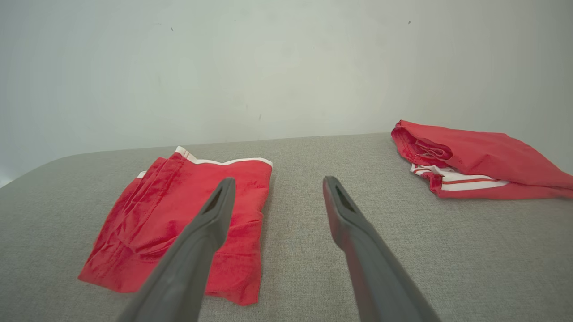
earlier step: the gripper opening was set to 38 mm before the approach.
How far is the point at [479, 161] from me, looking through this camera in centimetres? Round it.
Approx. 27 cm
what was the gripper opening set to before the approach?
38 mm
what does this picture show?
a gripper's two fingers pointing towards a grey surface with two red cloth items on it.
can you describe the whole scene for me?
two red pieces of fabric with white trim lie on a grey textured surface, one on the left and one further back on the right. a pale, plain wall is behind them. two dark gripper fingers reach in from the bottom of the view.
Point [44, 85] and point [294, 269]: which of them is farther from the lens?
Point [44, 85]
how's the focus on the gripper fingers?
a bit soft and blurry
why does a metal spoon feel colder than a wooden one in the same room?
metal conducts heat away from your hand faster than wood does.
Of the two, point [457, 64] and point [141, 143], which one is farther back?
Point [141, 143]
